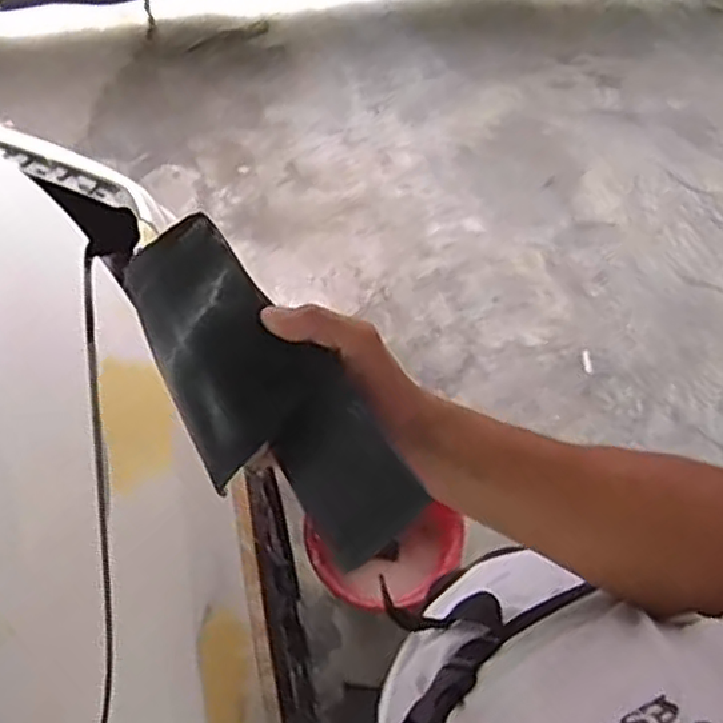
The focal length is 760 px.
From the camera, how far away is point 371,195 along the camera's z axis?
178.5 cm

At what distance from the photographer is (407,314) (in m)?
1.76

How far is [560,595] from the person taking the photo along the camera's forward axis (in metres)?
0.51

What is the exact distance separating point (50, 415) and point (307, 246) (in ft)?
3.90

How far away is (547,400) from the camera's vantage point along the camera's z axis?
5.393 ft

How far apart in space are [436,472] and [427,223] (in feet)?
4.50

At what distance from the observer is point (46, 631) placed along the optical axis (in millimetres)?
561

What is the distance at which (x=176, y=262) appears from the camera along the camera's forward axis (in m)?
0.42

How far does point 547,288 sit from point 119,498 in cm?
126.3

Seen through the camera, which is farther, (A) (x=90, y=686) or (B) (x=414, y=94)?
(B) (x=414, y=94)

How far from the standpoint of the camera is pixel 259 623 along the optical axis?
0.79 m

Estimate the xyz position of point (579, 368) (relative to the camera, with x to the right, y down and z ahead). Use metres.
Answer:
(0.473, 0.016, 1.658)

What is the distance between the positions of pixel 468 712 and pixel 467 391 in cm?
128.7

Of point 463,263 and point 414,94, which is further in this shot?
point 414,94

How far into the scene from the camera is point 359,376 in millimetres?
440

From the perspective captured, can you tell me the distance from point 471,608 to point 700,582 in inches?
5.99

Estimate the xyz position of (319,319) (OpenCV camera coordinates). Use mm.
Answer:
(-24, -24, 436)

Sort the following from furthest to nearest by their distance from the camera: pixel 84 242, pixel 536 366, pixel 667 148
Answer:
pixel 667 148 → pixel 536 366 → pixel 84 242

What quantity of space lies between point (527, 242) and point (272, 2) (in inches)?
37.12

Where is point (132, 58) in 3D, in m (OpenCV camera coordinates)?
(-0.563, -0.746, 1.880)

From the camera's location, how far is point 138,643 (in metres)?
0.61

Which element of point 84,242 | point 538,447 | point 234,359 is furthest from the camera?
point 84,242

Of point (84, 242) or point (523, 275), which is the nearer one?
point (84, 242)
